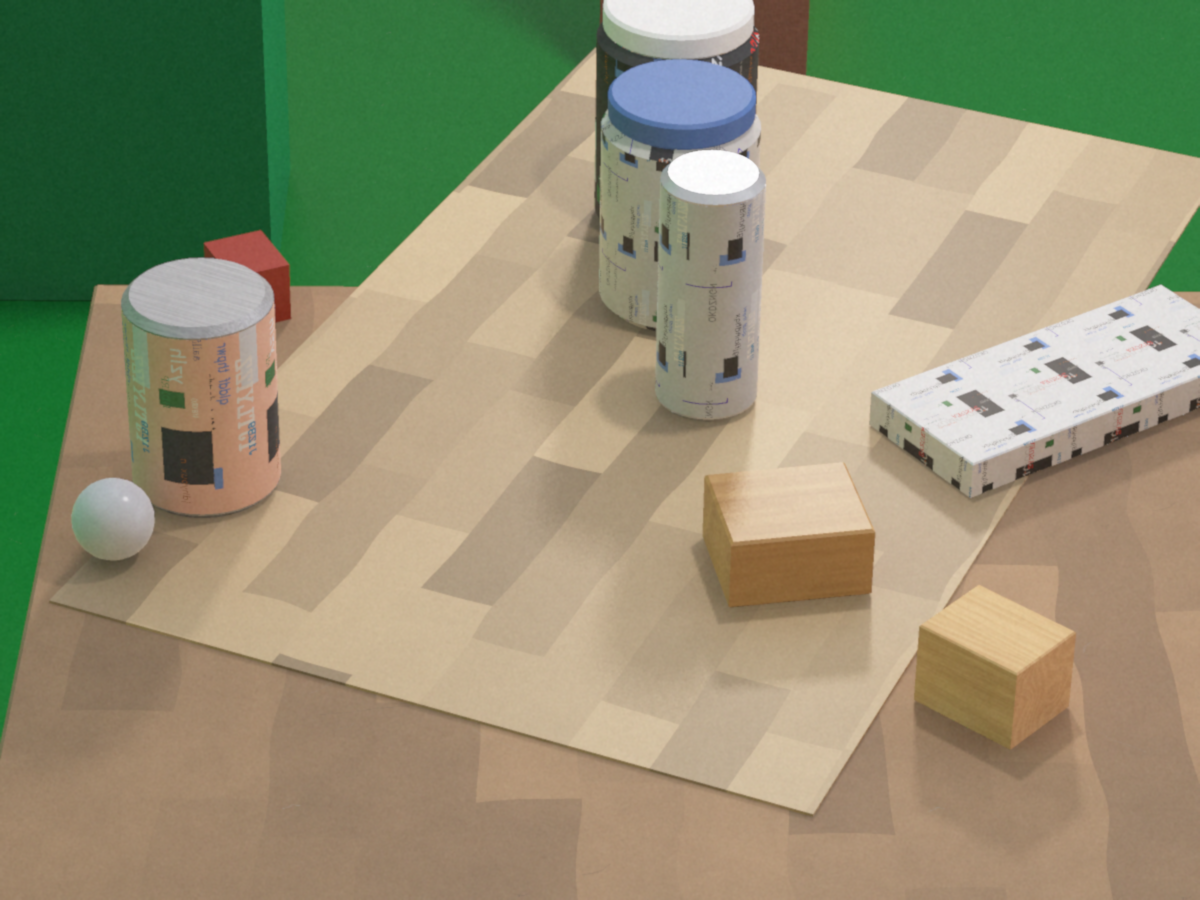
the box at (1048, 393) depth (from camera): 1.91 m
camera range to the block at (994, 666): 1.68 m
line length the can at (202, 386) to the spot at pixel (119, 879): 0.29 m
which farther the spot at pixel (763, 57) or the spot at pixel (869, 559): the spot at pixel (763, 57)
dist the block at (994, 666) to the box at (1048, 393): 0.27 m
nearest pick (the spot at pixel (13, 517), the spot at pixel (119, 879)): the spot at pixel (119, 879)
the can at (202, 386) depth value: 1.79 m
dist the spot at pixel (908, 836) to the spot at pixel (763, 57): 2.43 m
